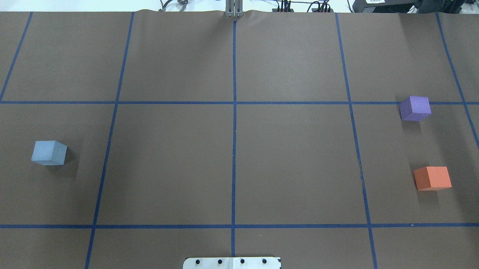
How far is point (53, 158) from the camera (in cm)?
77.0
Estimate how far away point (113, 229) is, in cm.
75.1
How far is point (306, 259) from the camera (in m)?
0.73
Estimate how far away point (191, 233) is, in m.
0.75
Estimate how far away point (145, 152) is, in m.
0.83
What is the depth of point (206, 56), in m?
0.97
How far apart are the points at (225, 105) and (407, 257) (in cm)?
70.5
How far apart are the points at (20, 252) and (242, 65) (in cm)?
87.6
